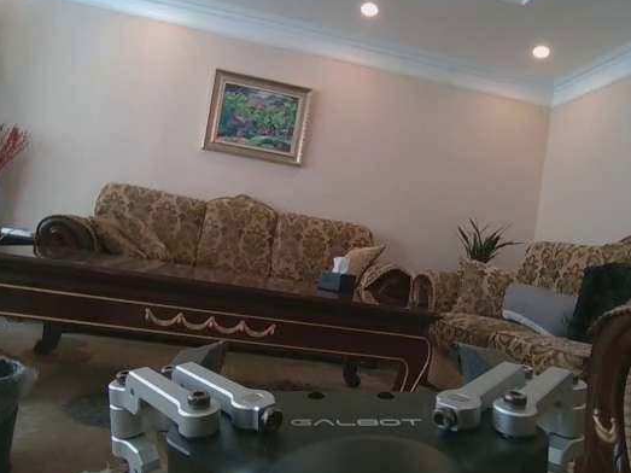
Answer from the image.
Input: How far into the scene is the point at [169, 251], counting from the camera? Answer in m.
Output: 3.27 m
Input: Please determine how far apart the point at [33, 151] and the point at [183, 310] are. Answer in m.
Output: 2.62 m
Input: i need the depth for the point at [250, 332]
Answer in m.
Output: 1.66 m
